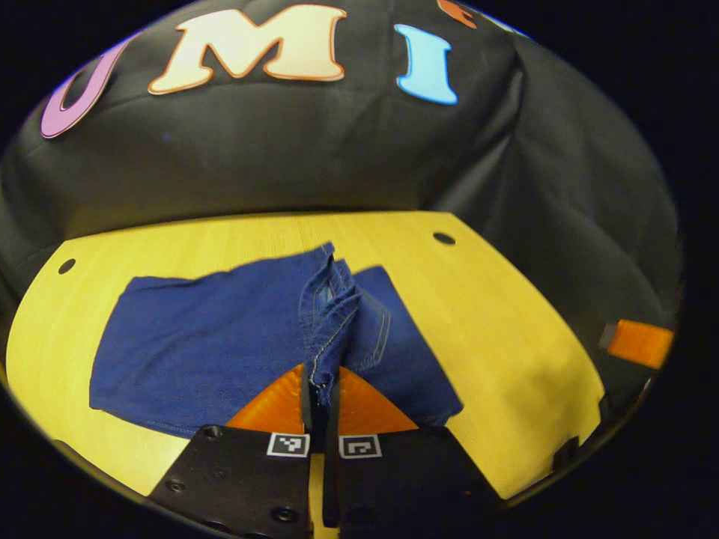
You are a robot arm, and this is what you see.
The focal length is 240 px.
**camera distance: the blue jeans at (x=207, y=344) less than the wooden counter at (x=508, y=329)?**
Yes

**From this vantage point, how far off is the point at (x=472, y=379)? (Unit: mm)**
It's roughly 222 millimetres from the lens.

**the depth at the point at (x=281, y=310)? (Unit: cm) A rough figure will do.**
22 centimetres from the camera.

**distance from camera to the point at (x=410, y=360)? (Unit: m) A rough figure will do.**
I'd estimate 0.18 metres.

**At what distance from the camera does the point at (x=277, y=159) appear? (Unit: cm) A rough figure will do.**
36 centimetres.

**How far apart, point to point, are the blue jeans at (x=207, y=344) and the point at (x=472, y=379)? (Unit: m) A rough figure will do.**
Estimated: 0.27 metres.

